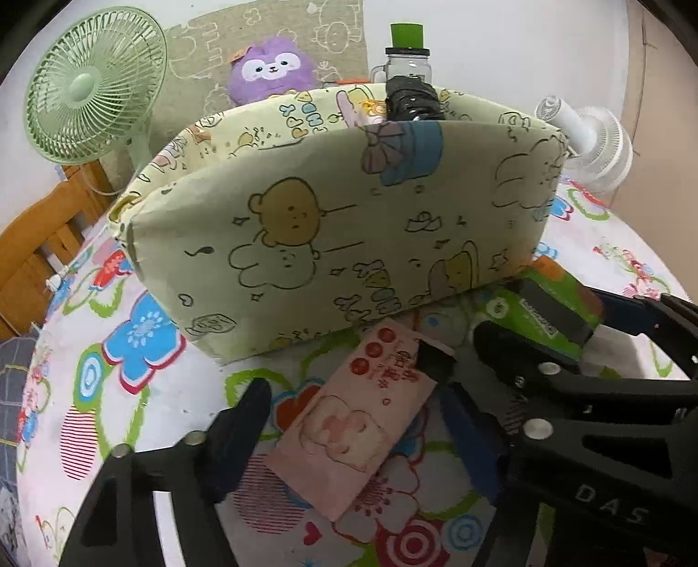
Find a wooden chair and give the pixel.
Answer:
[26, 263]

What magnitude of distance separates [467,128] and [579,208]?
10.10 inches

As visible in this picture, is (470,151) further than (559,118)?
No

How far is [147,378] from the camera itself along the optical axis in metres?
0.133

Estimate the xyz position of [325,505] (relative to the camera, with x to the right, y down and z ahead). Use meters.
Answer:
(-0.010, 0.088, 0.086)

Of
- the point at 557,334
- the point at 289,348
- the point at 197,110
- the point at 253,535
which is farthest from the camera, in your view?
the point at 197,110

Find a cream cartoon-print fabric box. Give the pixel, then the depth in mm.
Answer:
(351,226), 92 mm

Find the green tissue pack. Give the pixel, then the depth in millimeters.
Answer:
(542,304), 111 millimeters

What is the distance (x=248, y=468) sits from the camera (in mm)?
100

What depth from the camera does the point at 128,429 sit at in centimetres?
11.0

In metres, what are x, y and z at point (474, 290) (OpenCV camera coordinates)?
(0.075, 0.003, 0.156)

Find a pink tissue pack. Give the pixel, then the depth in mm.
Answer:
(360,427), 102 mm

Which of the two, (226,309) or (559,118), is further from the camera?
(559,118)

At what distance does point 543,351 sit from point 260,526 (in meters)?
0.131

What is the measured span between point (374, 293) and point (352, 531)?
10.3cm

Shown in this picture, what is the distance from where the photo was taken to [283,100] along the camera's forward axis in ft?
0.581

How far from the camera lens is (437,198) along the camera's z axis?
0.312 ft

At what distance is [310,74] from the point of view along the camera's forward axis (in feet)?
1.161

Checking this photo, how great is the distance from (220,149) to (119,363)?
17.4 centimetres

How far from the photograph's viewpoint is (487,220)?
0.369 feet

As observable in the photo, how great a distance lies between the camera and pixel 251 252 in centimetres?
8.7
